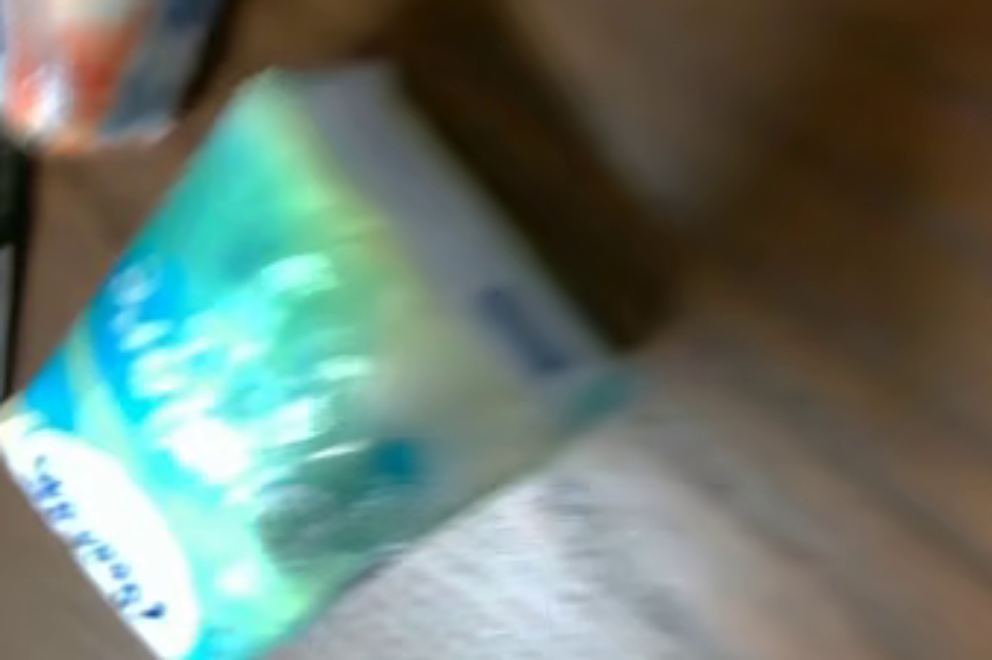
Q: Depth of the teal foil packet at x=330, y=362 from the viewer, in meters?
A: 0.099 meters
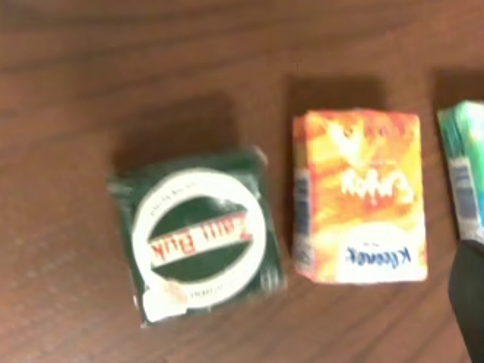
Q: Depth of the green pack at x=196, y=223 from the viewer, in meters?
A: 0.202 meters
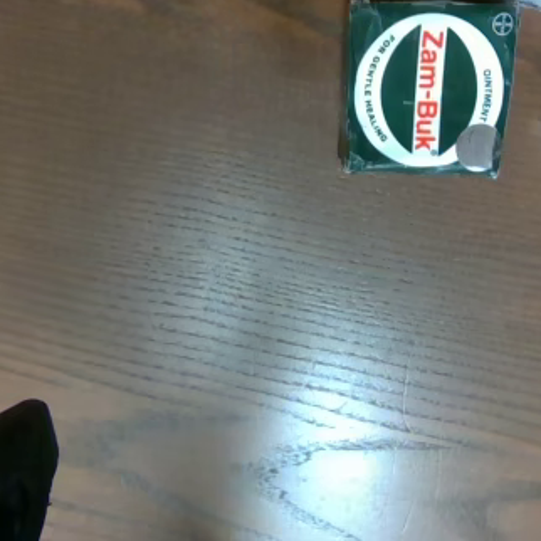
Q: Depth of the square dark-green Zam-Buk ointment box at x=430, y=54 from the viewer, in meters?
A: 0.198 meters
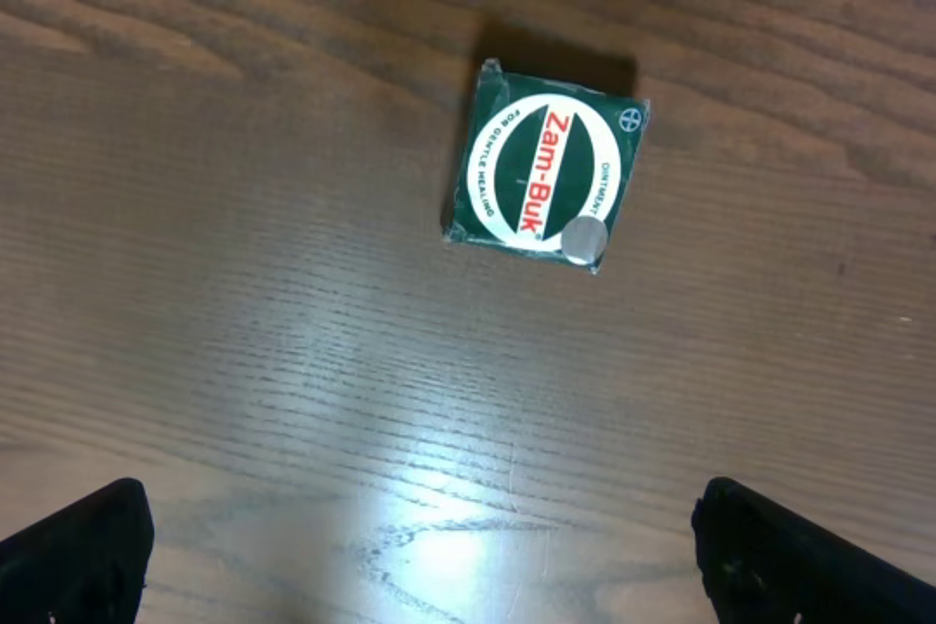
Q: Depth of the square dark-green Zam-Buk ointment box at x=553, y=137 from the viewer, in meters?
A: 0.200 meters
